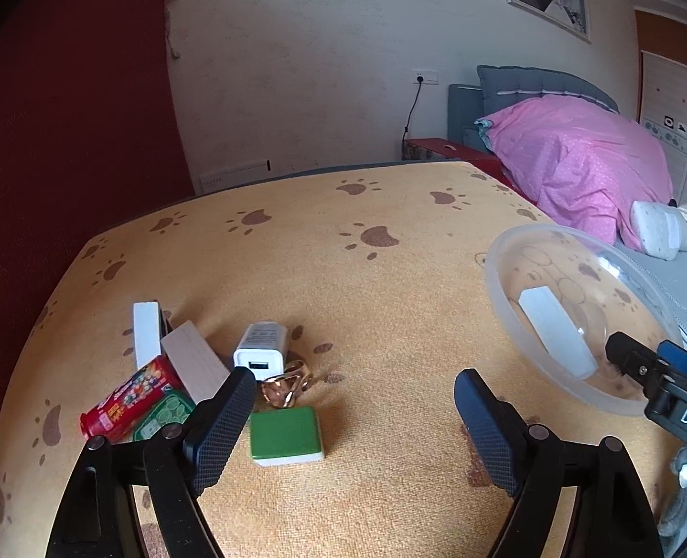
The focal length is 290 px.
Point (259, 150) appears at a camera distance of 144.3 cm.
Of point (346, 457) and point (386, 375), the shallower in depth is point (346, 457).
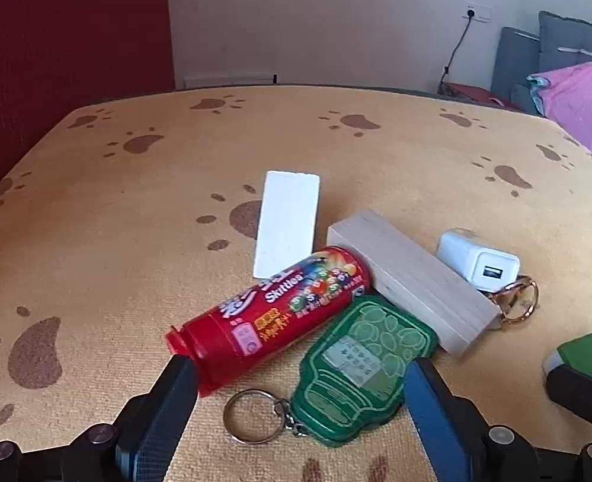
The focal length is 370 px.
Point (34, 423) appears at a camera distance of 11.6 cm.
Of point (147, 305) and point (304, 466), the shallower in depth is point (304, 466).
